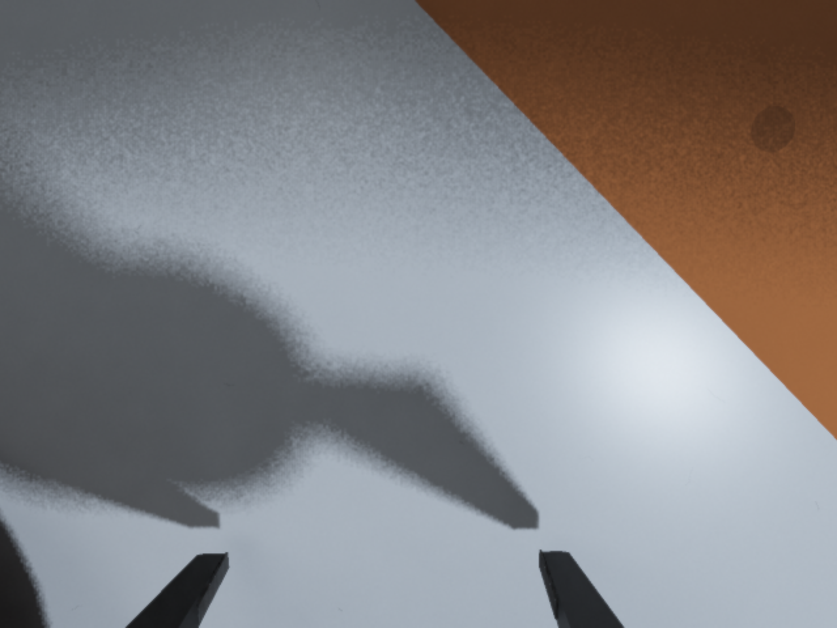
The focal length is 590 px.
(1) image from the wrist: is it up or down to get on the spot at pixel <285, 156>
Solution: Up.
(2) Looking at the wrist camera feed, what's the up/down separation between the spot at pixel <532, 144> and the gripper's pointing line? [meters]
Solution: Up 0.101 meters.
(3) What forward distance along the tool axis separates the fingertips from the spot at pixel <532, 144>? [meters]
Solution: 0.010 meters.
(4) What's the hand-relative offset to the spot at pixel <153, 179>? [meters]
Solution: Left 0.054 meters, up 0.093 meters, forward 0.011 meters.
(5) How far must the arm move sideways so the gripper is aligned with the spot at pixel <285, 156>? [meters]
Solution: Left 0.022 meters.
(6) What is the depth gap between the gripper fingertips and the spot at pixel <285, 156>, along the approach direction only? [meters]
Solution: 0.011 meters.
(7) Please report the left/right offset of the spot at pixel <532, 144> from the gripper. [meters]
Solution: Right 0.036 meters.
